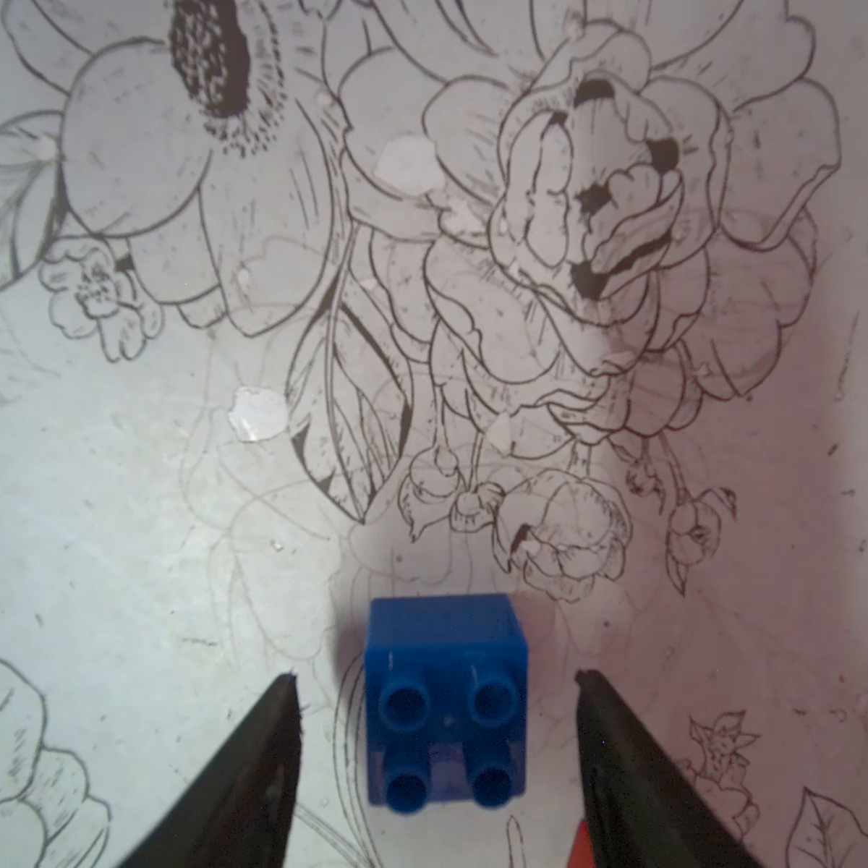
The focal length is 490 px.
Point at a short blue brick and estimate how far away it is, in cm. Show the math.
Position in the image: (443, 647)
Opposite edges: (365, 706), (527, 702)
Apparent size = √((527 − 365)² + (706 − 702)²) = 162 px
Physical size ≈ 3.0 cm
Depth = focal length × physical size ÷ apparent size = 490 × 3.0 ÷ 162 = 9.1 cm
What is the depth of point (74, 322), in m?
0.098
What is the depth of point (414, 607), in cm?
10.5
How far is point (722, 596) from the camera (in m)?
0.116
